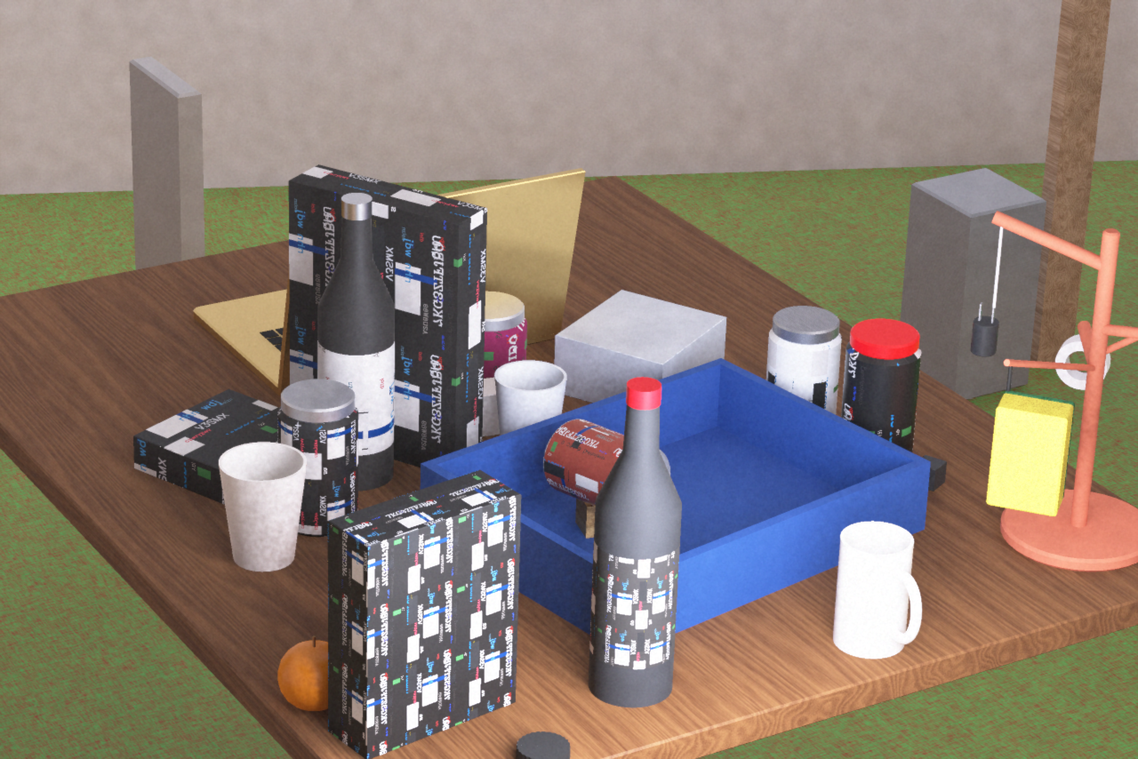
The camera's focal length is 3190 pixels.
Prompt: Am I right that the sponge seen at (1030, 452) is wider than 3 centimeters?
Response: Yes

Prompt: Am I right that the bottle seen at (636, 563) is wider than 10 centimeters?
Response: No

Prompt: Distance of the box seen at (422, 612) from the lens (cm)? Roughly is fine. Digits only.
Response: 272

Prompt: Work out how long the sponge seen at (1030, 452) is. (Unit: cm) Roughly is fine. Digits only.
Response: 11

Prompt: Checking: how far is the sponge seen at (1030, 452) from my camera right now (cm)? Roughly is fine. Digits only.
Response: 291

